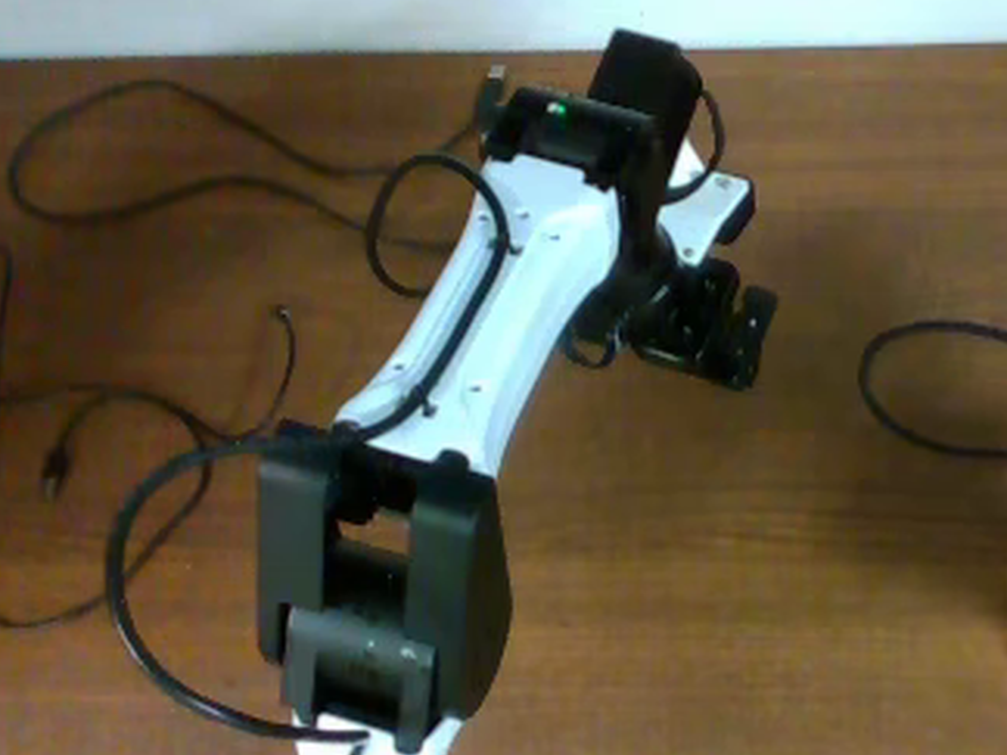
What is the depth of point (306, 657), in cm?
59.1
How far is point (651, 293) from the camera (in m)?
0.798
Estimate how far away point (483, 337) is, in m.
0.596
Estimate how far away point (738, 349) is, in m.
0.840
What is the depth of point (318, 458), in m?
0.553
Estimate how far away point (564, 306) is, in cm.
65.2
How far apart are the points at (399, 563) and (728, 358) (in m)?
0.298
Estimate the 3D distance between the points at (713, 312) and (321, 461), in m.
0.329
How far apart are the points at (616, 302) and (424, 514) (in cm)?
28.3
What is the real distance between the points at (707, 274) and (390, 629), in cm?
34.1
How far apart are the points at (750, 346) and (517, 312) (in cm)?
25.5
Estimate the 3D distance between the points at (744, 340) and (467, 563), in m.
0.335
